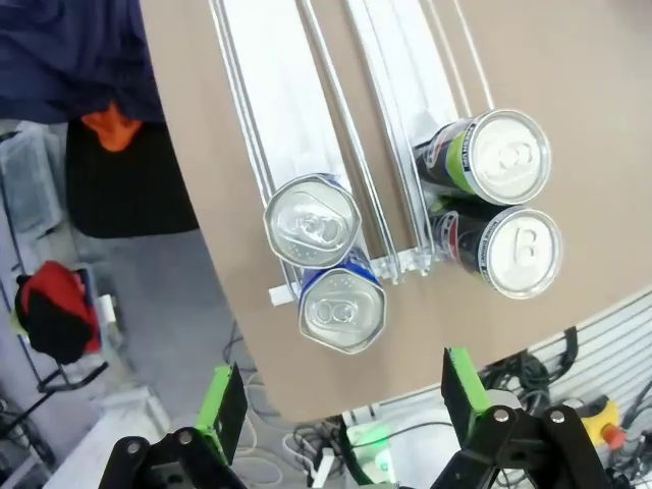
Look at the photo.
Is it the green-and-black can at (507, 156) or the end stopper bar at (408, 266) that's closer to the camera?

the green-and-black can

Tell me the distance from the camera to the surface at (154, 208). No need to be exact.

about 84 centimeters

What's farther from the viewpoint: the surface at (405, 369) or the surface at (145, 259)?

the surface at (145, 259)

Guess how far the surface at (556, 58) is from the lens. No need to be exact.

about 31 centimeters

